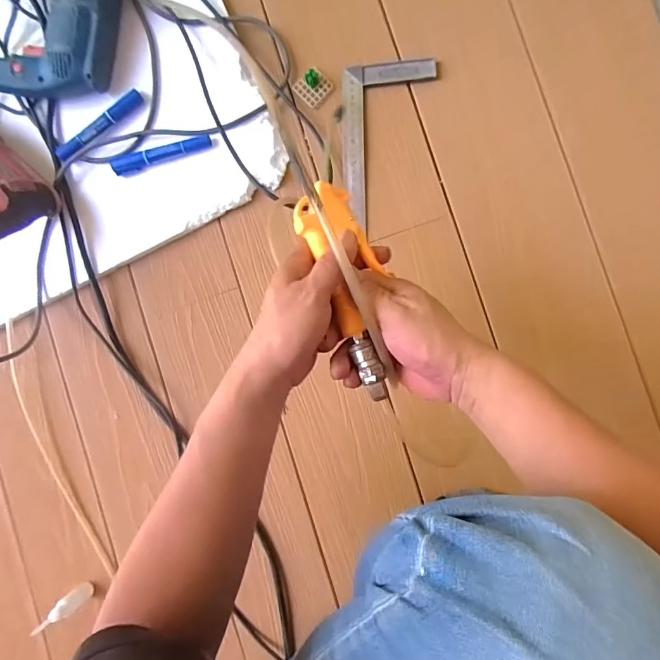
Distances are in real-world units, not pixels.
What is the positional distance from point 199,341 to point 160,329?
0.209 feet

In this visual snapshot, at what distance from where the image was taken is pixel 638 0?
0.53 m

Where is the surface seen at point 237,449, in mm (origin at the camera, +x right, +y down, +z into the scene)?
(-70, 91, 336)

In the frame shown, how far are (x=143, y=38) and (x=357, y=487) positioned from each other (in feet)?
2.35

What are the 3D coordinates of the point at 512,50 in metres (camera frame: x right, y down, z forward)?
(0.239, -0.366, 0.577)

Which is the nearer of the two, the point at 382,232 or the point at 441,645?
the point at 441,645

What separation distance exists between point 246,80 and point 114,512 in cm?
66.1

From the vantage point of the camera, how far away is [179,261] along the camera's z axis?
2.127ft

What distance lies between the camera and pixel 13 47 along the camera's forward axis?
644mm

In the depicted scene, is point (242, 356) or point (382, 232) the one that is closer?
point (242, 356)

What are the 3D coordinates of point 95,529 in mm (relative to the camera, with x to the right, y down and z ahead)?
(-359, 306, 674)

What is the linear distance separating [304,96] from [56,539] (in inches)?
30.07

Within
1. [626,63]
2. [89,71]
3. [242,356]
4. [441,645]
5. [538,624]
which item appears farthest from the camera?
[89,71]

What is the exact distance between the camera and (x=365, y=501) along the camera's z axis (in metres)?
0.60

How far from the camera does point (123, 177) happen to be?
63.9cm

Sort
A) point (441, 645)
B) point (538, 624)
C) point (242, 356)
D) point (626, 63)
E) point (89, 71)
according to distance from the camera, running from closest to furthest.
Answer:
1. point (538, 624)
2. point (441, 645)
3. point (242, 356)
4. point (626, 63)
5. point (89, 71)

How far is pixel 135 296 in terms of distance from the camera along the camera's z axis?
0.66m

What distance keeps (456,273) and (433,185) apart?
12.3 cm

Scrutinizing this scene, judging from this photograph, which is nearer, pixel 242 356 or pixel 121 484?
pixel 242 356

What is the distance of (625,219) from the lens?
539mm

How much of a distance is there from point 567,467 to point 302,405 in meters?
0.38

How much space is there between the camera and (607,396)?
1.847 ft

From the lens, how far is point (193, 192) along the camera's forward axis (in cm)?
62.7
